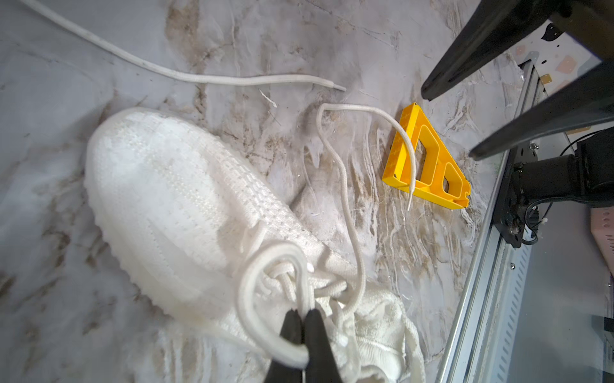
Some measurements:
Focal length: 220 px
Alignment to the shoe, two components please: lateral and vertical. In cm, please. left 6 centimeters, up 3 centimeters
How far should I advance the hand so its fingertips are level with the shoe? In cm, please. around 3 centimeters
